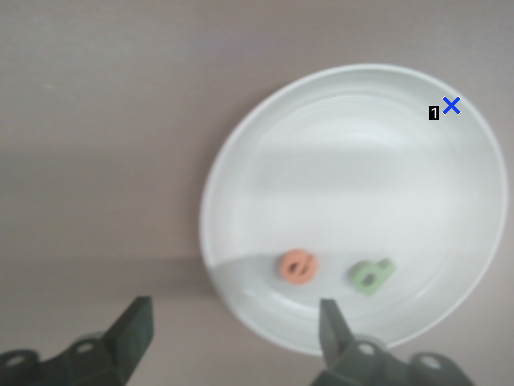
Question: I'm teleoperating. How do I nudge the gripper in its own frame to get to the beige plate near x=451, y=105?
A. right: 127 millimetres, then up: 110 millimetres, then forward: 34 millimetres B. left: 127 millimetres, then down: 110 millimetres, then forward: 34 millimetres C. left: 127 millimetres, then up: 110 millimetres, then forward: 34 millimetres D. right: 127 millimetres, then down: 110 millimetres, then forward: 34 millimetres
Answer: A.

